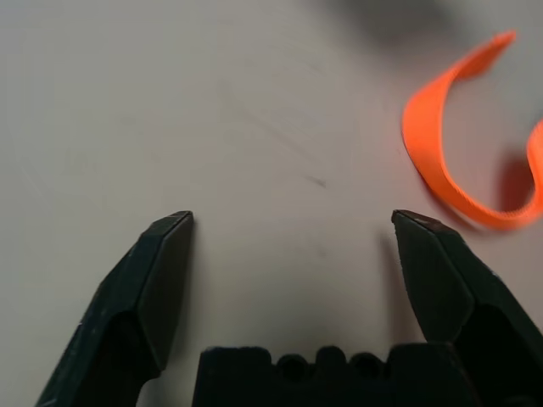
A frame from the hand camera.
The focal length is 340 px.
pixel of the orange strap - x=426, y=136
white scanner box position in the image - No white scanner box in view.
